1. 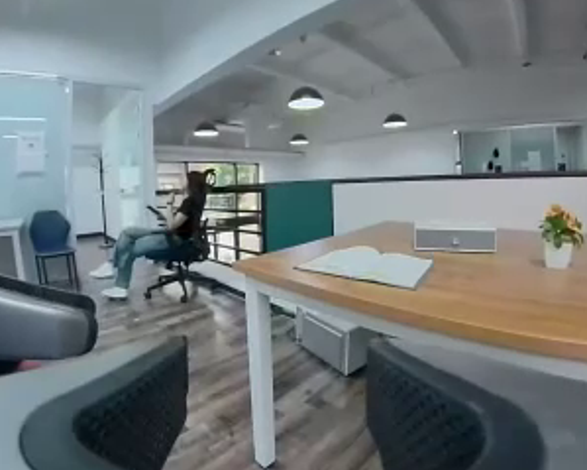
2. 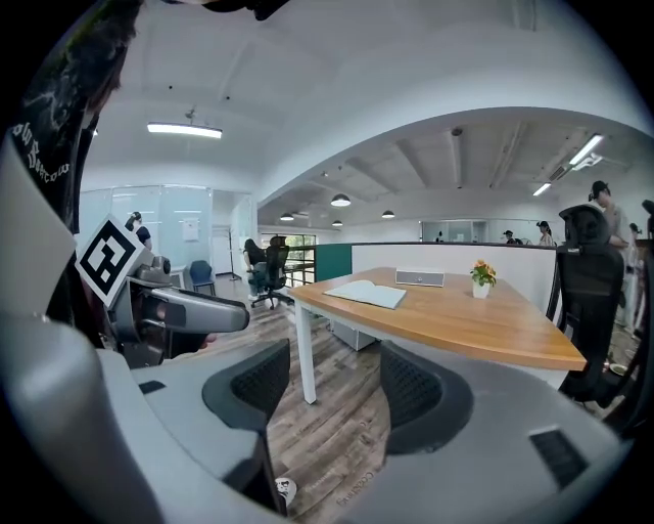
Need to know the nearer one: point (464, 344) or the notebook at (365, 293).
Point (464, 344).
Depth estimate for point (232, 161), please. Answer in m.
2.87 meters.
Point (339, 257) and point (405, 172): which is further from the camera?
Point (405, 172).
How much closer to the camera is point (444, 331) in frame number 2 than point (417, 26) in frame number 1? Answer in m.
3.63 meters.
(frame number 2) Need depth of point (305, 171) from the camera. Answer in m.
2.21 meters.
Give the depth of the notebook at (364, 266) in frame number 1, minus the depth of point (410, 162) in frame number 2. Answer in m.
-3.10 meters.
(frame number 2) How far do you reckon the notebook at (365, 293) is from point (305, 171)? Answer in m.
2.30 meters.
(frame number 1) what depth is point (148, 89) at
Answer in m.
3.37 meters.
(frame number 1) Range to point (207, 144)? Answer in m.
5.48 meters.
